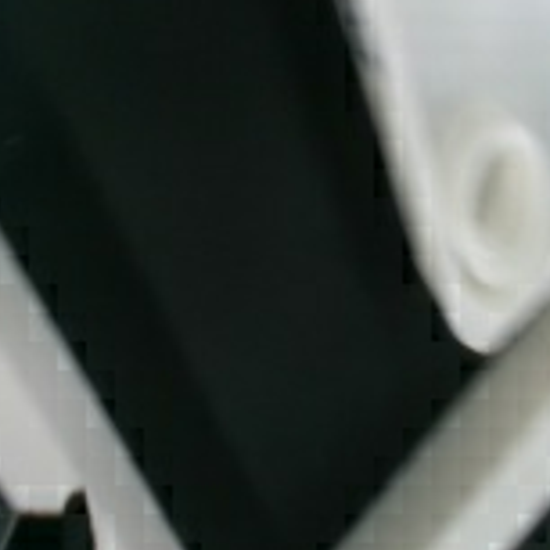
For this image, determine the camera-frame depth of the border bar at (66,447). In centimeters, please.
About 19.1 cm

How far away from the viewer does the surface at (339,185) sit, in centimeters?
About 21.4 cm

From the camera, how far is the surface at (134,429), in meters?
About 0.224 m

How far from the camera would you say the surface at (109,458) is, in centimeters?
About 21.3 cm

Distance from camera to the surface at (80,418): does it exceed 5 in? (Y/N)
Y

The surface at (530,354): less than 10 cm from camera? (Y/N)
N

